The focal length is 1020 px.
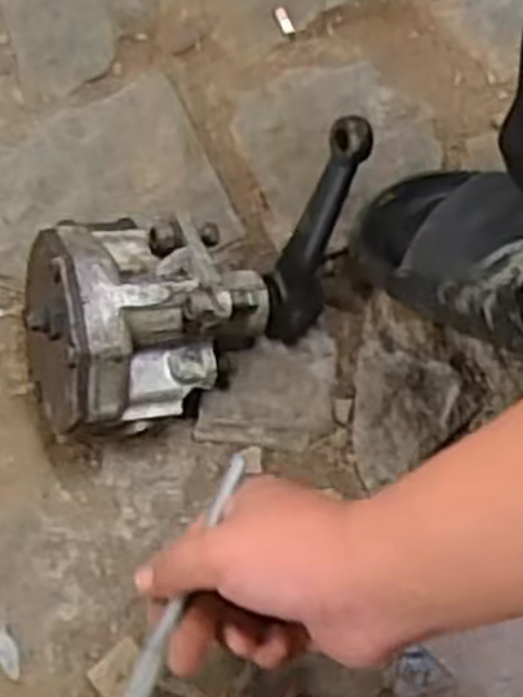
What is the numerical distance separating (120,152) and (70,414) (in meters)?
0.247

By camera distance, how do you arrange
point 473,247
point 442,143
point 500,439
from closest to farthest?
point 500,439, point 473,247, point 442,143

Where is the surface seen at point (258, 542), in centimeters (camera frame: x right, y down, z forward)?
(-0.2, 8.6, 46.4)

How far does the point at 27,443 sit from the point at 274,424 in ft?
0.570

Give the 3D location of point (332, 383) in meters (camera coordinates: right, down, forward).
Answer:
(0.049, 0.024, 0.715)

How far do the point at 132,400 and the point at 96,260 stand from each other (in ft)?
0.307

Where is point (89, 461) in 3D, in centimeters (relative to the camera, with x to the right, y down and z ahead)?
(-11.9, 7.7, 70.5)

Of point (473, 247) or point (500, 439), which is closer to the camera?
point (500, 439)

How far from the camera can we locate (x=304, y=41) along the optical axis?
810mm

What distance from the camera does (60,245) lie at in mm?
633

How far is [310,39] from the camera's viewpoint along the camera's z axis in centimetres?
81.0

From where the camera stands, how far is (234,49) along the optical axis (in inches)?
32.07

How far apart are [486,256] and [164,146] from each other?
0.273 meters

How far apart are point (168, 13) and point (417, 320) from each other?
13.48 inches

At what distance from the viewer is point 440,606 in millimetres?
440

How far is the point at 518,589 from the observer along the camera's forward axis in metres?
0.420

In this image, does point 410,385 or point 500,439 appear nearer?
point 500,439

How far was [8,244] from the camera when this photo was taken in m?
0.754

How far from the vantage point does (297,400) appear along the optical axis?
0.705m

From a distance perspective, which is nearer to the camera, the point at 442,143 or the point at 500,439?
the point at 500,439

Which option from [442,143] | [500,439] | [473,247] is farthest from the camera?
[442,143]

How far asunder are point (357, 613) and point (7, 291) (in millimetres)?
406

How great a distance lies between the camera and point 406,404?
0.700 metres
